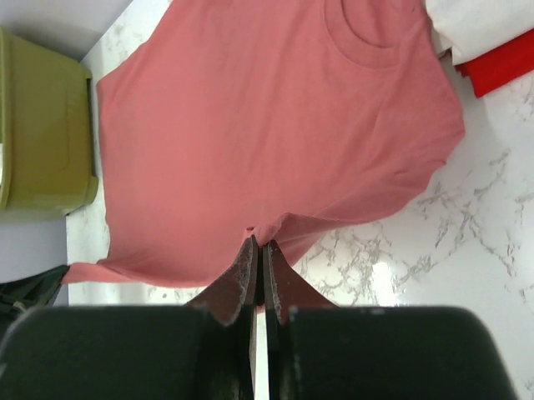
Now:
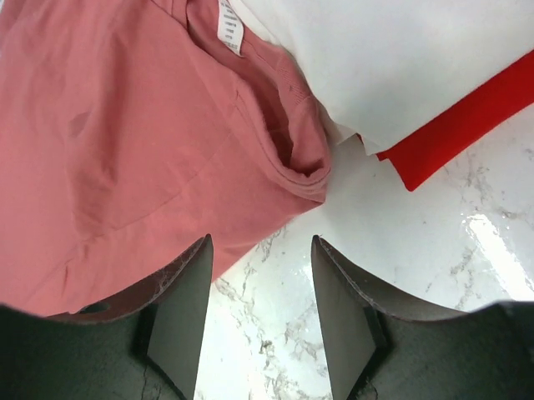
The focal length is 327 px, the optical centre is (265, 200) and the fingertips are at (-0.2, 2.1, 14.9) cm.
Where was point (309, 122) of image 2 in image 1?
[422, 37]
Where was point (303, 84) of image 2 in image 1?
[422, 5]
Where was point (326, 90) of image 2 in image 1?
[437, 8]
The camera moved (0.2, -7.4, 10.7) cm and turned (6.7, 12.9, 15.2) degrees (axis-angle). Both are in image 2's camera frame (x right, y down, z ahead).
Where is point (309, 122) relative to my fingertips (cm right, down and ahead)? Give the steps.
Same point in image 1: (422, 37)
Lens distortion: too large to triangulate
Depth by eye ~ 15.9 cm
Right of the camera = (x - centre x) * depth / focal length = (309 - 265) * 15.9 / 327 = 2.1 cm
Down from the camera = (y - centre y) * depth / focal length = (122 - 200) * 15.9 / 327 = -3.8 cm
From the fingertips = (right, down, depth) - fingertips = (2.1, -3.8, 15.9) - (-0.2, 2.1, 14.9) = (2.3, -5.9, 1.0) cm
Between the fingers? no
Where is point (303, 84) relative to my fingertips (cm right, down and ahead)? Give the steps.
Same point in image 1: (422, 5)
Lens distortion: too large to triangulate
Depth by eye ~ 16.1 cm
Right of the camera = (x - centre x) * depth / focal length = (303 - 265) * 16.1 / 327 = 1.9 cm
Down from the camera = (y - centre y) * depth / focal length = (84 - 200) * 16.1 / 327 = -5.7 cm
From the fingertips = (right, down, depth) - fingertips = (1.9, -5.7, 16.1) - (-0.2, 2.1, 14.9) = (2.1, -7.8, 1.2) cm
Between the fingers? no
